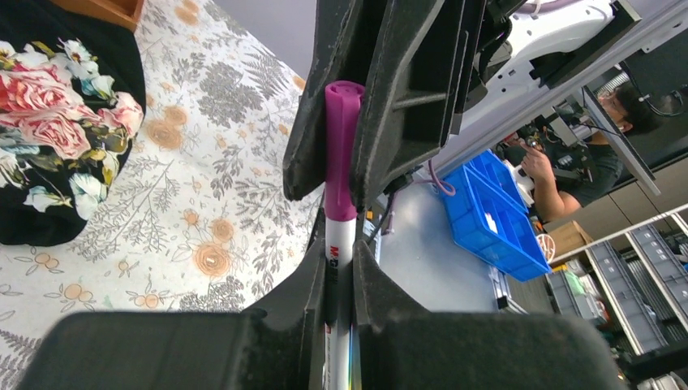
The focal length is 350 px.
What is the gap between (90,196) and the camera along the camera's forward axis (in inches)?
12.35

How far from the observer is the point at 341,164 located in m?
0.100

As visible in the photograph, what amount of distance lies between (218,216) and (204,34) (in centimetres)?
36.2

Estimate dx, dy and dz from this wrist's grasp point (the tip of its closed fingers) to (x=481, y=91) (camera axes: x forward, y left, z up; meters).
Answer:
(0.131, -0.112, 0.105)

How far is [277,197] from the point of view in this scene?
0.510 metres

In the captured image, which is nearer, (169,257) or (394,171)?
(394,171)

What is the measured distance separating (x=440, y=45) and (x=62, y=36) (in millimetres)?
409

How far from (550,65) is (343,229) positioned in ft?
1.430

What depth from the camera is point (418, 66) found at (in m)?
0.141

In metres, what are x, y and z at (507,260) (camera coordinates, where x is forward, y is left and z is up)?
(0.883, -0.412, -0.159)

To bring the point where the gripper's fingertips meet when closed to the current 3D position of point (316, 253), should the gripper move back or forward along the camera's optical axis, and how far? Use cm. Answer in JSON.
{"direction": "back", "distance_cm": 3.1}

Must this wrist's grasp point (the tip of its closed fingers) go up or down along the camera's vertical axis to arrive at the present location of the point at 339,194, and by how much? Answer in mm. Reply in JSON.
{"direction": "up", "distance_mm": 21}

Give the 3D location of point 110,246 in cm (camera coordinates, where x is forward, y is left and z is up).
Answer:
(32.5, 22.0, -4.6)

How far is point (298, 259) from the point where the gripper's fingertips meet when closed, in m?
0.338

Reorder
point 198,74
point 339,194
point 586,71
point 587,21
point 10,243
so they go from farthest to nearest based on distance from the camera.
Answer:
1. point 586,71
2. point 198,74
3. point 587,21
4. point 10,243
5. point 339,194

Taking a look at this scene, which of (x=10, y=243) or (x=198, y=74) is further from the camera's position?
(x=198, y=74)

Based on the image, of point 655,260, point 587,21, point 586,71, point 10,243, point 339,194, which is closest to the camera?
point 339,194

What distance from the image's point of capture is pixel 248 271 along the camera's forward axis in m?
0.412

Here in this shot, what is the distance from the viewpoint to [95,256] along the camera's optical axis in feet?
1.023

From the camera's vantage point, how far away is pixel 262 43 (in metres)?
0.738

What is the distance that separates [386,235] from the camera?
25.53 inches

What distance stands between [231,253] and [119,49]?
27.8 centimetres

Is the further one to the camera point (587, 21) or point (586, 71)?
point (586, 71)

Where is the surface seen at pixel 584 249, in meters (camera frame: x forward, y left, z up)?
(3.900, -2.696, -0.586)

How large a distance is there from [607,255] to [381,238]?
4.184m

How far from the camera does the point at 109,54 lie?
1.293 feet

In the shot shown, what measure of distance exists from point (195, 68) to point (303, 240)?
0.314m
